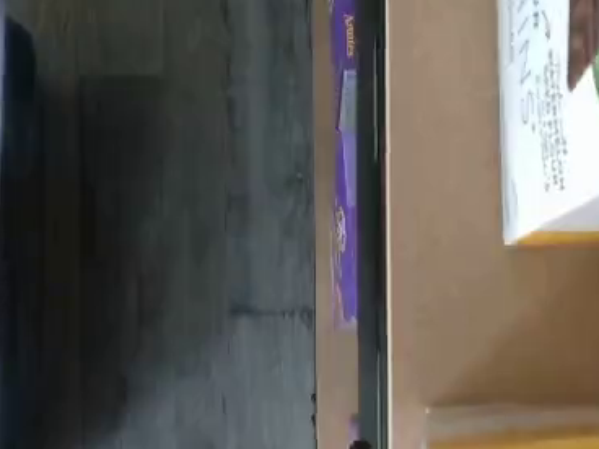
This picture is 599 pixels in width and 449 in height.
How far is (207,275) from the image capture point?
0.977 m

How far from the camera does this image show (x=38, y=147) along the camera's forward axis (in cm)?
99.3

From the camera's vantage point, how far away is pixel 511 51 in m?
0.234

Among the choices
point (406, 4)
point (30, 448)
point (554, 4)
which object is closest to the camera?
point (554, 4)

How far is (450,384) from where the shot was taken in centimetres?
24.1

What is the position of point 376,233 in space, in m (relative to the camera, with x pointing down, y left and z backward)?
(0.002, -0.022, -0.275)

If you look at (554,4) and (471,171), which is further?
(471,171)

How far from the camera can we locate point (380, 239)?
267mm

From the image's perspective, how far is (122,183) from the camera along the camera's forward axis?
99.0cm

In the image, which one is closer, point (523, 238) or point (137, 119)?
point (523, 238)

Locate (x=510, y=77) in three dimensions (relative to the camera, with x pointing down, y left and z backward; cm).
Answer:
(-3.5, -5.1, -23.7)

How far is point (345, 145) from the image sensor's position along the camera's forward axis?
71.8cm

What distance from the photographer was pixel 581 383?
241mm

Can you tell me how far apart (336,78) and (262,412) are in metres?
0.346

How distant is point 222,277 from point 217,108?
172mm

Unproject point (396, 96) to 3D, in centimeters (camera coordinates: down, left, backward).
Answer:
(-3.3, -2.5, -25.3)

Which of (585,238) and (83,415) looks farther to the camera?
(83,415)

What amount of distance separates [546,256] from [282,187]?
752mm

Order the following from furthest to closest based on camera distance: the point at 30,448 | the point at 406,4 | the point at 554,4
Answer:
the point at 30,448, the point at 406,4, the point at 554,4

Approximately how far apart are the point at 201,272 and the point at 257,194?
0.097 m

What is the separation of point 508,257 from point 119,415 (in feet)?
2.505

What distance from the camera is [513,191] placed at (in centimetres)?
23.5

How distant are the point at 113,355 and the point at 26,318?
9.0 centimetres
